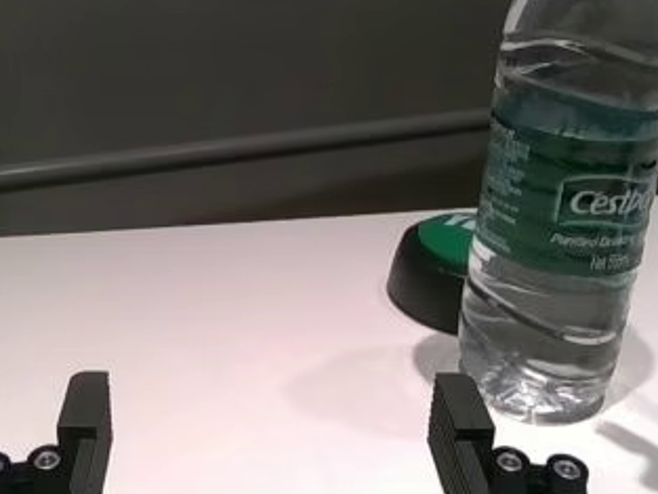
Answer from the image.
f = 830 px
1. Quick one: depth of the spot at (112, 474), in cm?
The spot at (112, 474) sits about 28.9 cm away.
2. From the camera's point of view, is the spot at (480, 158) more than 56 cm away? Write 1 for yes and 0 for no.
1
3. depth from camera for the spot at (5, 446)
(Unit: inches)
Roughly 11.7 in from the viewpoint.
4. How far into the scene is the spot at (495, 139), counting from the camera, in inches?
Approximately 12.3 in.
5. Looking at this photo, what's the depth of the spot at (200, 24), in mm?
That's 879 mm.
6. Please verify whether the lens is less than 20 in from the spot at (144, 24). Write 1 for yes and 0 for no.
0
